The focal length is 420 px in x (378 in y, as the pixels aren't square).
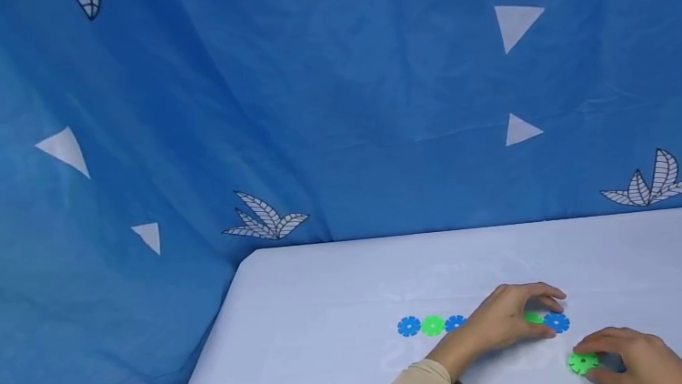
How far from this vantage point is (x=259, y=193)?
2.240ft

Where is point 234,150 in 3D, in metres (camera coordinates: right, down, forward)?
(-0.142, -0.061, 0.626)

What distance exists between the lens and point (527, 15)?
411 millimetres

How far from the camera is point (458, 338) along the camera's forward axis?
435 millimetres

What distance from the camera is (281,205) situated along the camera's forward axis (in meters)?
0.694

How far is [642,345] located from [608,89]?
0.324m

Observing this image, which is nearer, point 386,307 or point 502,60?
point 502,60

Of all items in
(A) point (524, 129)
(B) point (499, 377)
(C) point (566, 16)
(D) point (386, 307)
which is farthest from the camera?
(D) point (386, 307)

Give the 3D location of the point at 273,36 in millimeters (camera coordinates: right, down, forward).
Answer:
(-64, -171, 457)

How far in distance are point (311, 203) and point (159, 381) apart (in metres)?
0.324

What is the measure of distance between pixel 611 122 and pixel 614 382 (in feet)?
1.137

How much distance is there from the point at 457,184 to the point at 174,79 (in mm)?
388

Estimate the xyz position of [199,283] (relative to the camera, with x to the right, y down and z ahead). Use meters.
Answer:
(-0.197, 0.147, 0.644)

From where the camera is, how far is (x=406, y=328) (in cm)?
55.6

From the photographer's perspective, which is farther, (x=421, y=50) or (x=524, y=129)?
(x=524, y=129)

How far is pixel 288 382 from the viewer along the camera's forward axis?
1.808 ft

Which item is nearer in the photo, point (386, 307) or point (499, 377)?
point (499, 377)

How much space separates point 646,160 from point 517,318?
1.031 feet

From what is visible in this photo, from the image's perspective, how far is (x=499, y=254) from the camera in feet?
2.000

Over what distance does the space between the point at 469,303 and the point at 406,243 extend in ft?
0.557

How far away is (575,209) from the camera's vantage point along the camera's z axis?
0.604 meters

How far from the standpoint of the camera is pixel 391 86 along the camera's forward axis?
0.492 metres

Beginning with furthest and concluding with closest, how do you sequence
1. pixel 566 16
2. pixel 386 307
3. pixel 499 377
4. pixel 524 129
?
pixel 386 307, pixel 524 129, pixel 499 377, pixel 566 16
